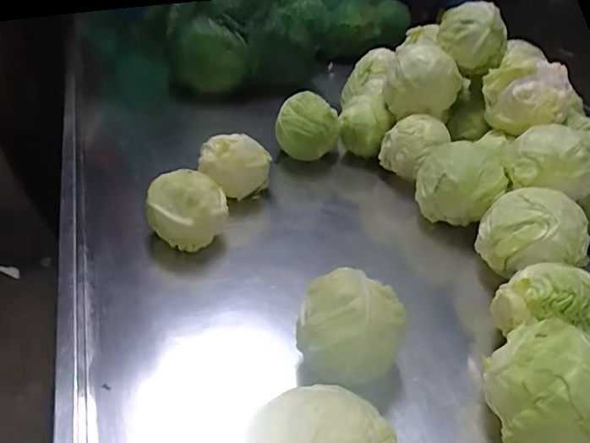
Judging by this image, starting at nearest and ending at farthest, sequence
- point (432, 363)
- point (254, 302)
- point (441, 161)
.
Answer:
1. point (432, 363)
2. point (254, 302)
3. point (441, 161)

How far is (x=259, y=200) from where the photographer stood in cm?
76.8

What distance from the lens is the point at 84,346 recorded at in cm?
53.6

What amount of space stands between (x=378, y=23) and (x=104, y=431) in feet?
3.655

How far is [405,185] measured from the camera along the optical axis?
2.624 feet

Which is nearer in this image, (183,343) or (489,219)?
(183,343)

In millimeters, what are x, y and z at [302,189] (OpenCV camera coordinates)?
(12, -54, 827)

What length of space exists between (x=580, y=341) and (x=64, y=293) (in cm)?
53.1

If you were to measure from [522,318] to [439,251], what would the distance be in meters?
0.251

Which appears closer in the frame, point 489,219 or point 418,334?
point 418,334

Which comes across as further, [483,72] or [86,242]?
[483,72]

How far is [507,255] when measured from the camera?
612 mm

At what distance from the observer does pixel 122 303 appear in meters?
0.603

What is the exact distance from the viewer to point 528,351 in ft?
1.433

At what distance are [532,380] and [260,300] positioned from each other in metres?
0.317

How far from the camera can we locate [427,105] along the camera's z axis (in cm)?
79.5

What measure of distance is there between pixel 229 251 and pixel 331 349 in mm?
254

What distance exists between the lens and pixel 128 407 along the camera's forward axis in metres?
0.486

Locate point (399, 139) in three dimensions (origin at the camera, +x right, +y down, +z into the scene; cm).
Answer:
(16.9, -13.3, 78.0)

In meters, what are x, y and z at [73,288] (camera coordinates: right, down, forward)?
(-0.257, 0.078, 0.561)

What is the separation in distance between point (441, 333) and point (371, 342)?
0.504 feet

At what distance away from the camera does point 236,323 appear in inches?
23.06

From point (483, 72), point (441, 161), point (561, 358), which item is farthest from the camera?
point (483, 72)
